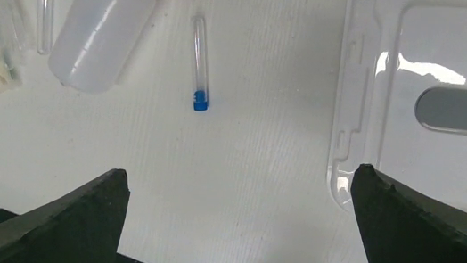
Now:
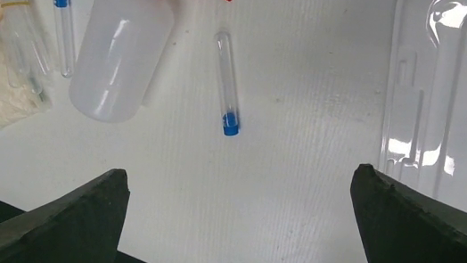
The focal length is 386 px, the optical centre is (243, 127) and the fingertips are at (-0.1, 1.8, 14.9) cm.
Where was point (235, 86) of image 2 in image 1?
[207, 66]
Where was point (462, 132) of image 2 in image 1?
[400, 104]
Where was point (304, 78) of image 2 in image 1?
[269, 58]
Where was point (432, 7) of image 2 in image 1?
out of view
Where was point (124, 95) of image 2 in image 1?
[105, 68]
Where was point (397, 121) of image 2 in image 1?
[348, 96]
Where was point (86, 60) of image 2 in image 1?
[70, 33]
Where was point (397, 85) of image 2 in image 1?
[348, 63]
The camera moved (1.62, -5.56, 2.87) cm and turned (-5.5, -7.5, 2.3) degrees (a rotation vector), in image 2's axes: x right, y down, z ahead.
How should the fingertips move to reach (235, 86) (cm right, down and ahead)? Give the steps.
Same point in image 1: (207, 66)
Lens distortion: small
Corrected for the turn = (207, 66) rotated by (5.5, 7.5, -2.3) degrees = (254, 28)
Disparity in y = 28 - 86 = -58 px
Pixels from centre = 28 - 127 = -99 px
Depth = (focal length * move down - pixels from centre * move ahead) / disparity = (386 * (-5.56) - (-99) * 2.87) / (-58) = (-2146.16 - (-284.13)) / (-58) = -1862.03 / (-58) = 32.1 cm
Right of the camera = (x - centre x) * depth / focal length = (235 - 243) * 32.1 / 386 = -0.7 cm
Down from the camera = (y - centre y) * depth / focal length = (86 - 127) * 32.1 / 386 = -3.4 cm
Offset = (right, down, depth) - fingertips = (-0.7, -3.4, 32.1) - (-0.1, 1.8, 14.9) = (-0.6, -5.2, 17.2) cm
Would the fingertips close on that exact spot? no
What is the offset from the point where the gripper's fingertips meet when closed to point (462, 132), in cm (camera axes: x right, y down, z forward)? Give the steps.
Same point in image 1: (400, 104)
Lens distortion: small
Corrected for the turn = (400, 104) rotated by (5.5, 7.5, -2.3) degrees = (463, 56)
Disparity in y = 56 - 132 = -76 px
Pixels from centre = 56 - 127 = -71 px
Depth = (focal length * move down - pixels from centre * move ahead) / disparity = (386 * (-5.56) - (-71) * 2.87) / (-76) = (-2146.16 - (-203.77)) / (-76) = -1942.39 / (-76) = 25.6 cm
Right of the camera ≈ 14.7 cm
Down from the camera ≈ 0.3 cm
Offset = (right, down, depth) - fingertips = (14.7, 0.3, 25.6) - (-0.1, 1.8, 14.9) = (14.8, -1.5, 10.7) cm
Would the fingertips close on that exact spot? no
